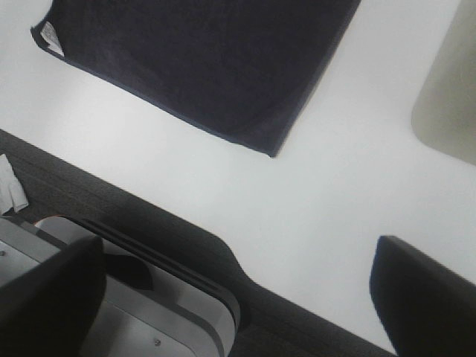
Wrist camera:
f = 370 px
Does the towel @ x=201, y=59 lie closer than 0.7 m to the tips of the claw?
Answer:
yes
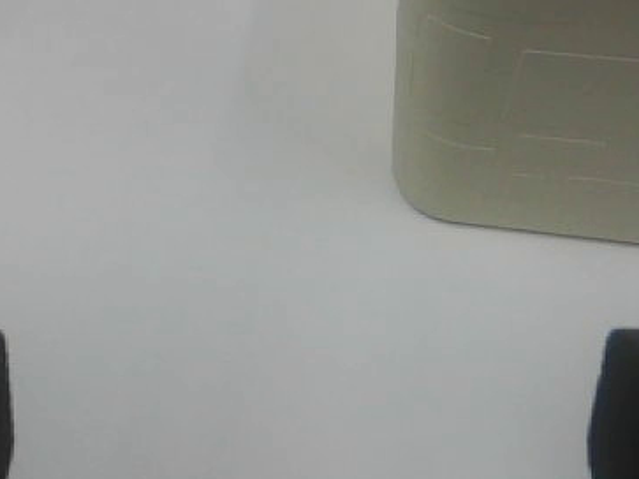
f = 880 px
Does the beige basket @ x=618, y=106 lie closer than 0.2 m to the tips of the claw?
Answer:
no
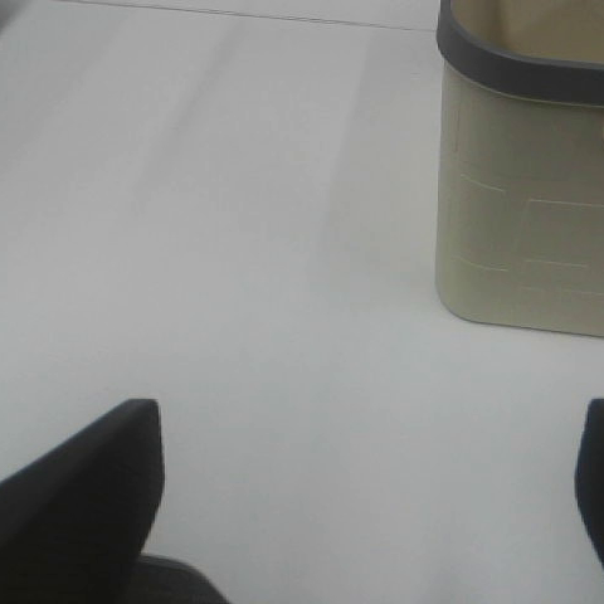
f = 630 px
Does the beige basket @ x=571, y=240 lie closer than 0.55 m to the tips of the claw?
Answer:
yes
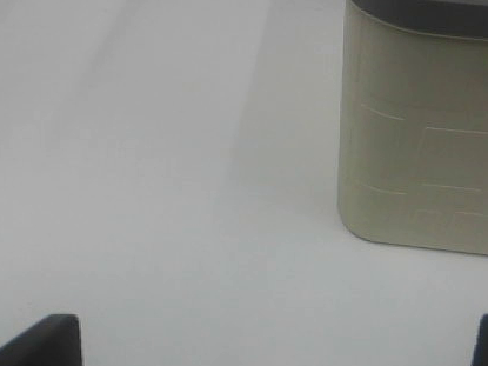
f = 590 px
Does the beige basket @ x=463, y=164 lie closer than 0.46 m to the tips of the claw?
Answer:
yes
